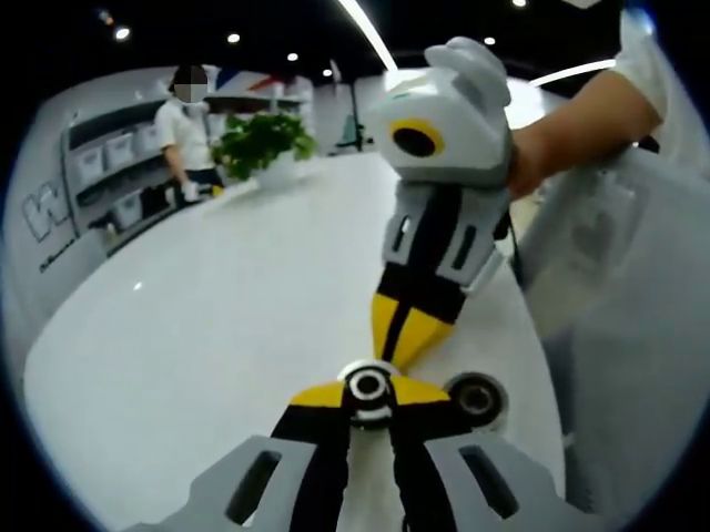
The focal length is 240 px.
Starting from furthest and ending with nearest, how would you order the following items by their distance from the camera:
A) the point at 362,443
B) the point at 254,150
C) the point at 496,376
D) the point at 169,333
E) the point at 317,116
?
the point at 317,116 > the point at 254,150 > the point at 169,333 > the point at 496,376 > the point at 362,443

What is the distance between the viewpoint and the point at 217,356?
0.547 feet

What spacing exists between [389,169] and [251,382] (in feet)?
2.96

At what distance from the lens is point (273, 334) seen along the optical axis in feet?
0.62

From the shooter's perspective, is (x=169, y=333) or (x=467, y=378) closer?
(x=467, y=378)

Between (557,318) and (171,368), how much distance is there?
365 mm

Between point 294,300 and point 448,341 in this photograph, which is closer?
point 448,341

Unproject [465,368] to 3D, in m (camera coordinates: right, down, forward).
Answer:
(0.071, 0.066, 0.144)

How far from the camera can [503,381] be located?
12.8 cm

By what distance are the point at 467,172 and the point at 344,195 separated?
479mm

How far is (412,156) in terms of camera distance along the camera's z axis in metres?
0.12

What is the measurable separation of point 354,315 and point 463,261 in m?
0.11

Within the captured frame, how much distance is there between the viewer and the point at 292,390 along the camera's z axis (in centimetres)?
14.2

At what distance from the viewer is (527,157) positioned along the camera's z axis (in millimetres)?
137

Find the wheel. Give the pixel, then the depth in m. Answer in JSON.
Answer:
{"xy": [368, 388], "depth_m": 0.123}

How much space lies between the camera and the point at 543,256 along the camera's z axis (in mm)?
209

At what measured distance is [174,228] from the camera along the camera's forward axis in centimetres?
58.0

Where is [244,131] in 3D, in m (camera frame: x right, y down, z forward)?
(-0.380, -0.455, 0.585)
